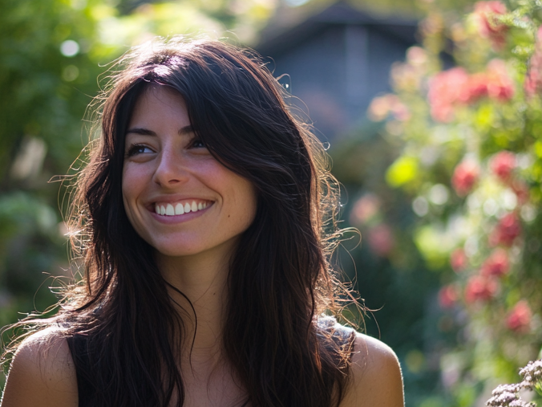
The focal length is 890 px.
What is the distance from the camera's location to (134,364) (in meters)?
1.68

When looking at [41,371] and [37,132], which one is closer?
[41,371]

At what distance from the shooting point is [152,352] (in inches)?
67.8

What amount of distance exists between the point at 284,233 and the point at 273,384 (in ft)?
1.03

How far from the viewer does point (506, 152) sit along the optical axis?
14.5 feet

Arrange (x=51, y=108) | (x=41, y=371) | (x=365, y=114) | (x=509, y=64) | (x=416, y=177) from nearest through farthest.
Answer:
(x=41, y=371), (x=509, y=64), (x=51, y=108), (x=416, y=177), (x=365, y=114)

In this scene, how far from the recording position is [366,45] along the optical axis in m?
14.9

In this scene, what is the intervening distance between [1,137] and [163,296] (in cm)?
337

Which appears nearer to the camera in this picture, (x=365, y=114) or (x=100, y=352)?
(x=100, y=352)

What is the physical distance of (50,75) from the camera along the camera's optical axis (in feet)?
15.6

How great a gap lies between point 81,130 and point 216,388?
3349 mm

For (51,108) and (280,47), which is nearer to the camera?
(51,108)

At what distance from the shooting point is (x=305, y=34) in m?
15.0

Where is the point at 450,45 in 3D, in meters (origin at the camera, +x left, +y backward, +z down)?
(-2.49, -12.72, -2.19)

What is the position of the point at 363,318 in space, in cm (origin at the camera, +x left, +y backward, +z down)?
(-22, -215, 28)

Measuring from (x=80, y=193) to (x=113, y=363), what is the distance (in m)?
0.42

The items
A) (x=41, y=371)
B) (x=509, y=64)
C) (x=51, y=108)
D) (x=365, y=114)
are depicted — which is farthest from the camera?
(x=365, y=114)

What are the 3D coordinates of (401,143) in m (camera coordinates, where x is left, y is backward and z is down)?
(-1.20, -8.41, -0.55)

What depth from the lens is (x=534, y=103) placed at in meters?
3.89

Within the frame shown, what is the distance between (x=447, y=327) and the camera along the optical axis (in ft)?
21.8

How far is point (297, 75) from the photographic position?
15.1m

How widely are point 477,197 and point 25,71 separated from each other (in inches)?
97.9

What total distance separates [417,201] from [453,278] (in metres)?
0.60
